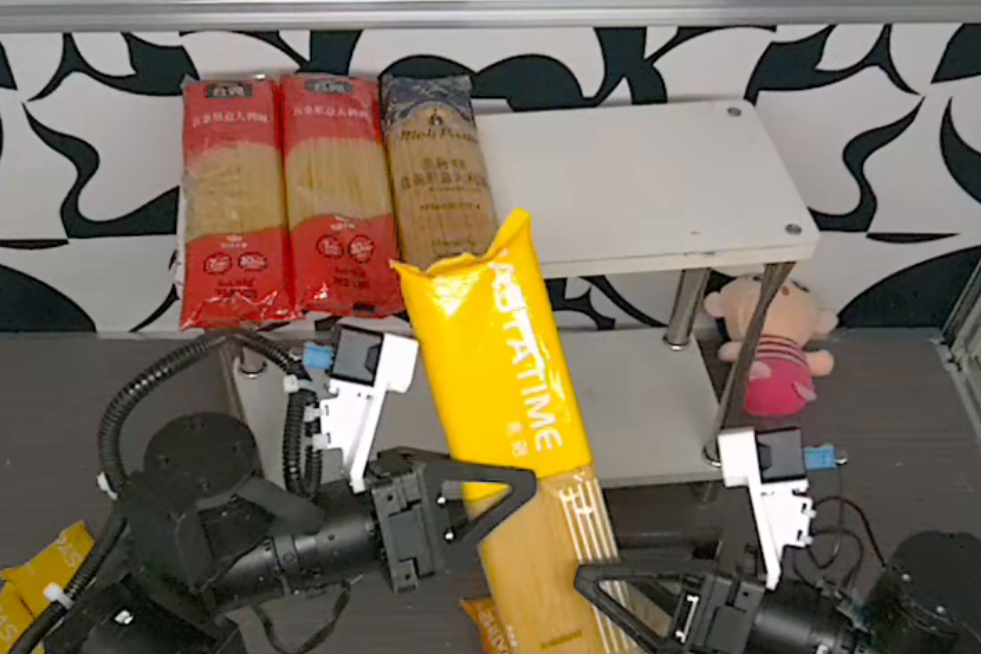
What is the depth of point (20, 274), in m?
1.214
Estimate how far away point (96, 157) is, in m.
1.102
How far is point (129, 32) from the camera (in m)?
0.999
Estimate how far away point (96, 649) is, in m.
0.532
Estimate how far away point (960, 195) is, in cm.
115.0
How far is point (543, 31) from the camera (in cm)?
100.6
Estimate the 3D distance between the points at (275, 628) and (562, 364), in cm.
23.2
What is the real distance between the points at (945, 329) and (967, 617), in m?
0.896
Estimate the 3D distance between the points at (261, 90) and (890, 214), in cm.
70.6
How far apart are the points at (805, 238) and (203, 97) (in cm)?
51.1
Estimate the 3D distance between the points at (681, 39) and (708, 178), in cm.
21.1
